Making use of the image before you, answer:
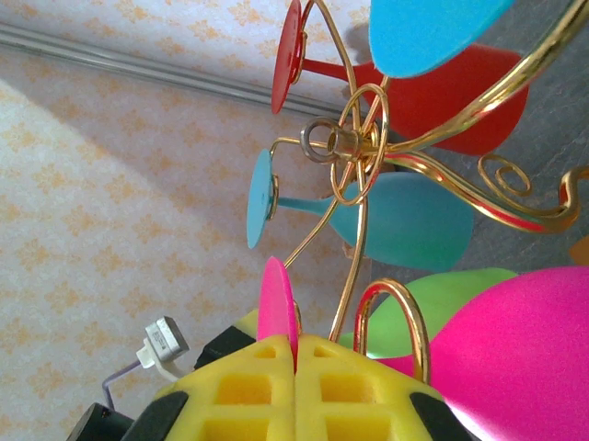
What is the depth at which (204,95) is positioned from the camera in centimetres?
79.5

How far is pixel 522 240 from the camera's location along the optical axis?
1.434ft

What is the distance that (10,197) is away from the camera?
2.130 ft

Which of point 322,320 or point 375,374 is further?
point 322,320

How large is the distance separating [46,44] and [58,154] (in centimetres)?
21.2

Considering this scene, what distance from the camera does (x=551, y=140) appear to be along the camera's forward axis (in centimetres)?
41.7

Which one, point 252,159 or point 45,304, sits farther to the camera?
point 252,159

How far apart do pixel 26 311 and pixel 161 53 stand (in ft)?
1.792

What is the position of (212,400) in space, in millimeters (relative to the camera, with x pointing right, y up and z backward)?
(-15, -33, -64)

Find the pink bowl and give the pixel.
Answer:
(525, 349)

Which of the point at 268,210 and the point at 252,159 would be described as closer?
the point at 268,210

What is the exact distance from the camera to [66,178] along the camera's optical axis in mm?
682

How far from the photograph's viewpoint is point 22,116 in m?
0.675

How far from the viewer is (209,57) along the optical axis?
2.356ft

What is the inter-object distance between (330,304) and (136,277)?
41.3cm

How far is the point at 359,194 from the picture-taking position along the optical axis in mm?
165

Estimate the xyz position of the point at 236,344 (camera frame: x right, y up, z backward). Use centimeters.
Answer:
(-6.0, -12.2, -34.4)

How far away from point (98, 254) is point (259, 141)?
1.335ft
